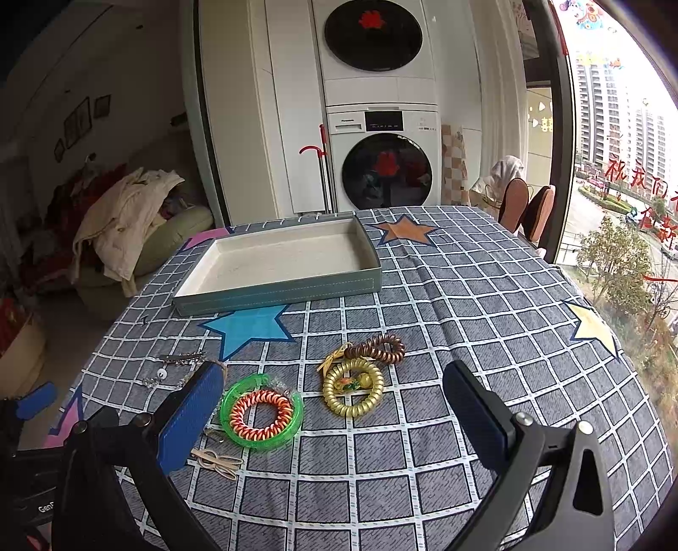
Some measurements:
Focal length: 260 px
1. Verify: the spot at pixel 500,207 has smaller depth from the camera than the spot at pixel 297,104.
yes
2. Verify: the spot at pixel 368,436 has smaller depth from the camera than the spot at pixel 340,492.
no
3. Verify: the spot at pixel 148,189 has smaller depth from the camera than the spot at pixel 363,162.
yes
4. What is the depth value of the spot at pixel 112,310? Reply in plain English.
Depth: 1.062 m.
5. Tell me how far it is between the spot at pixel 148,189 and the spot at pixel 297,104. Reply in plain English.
About 0.886 m.
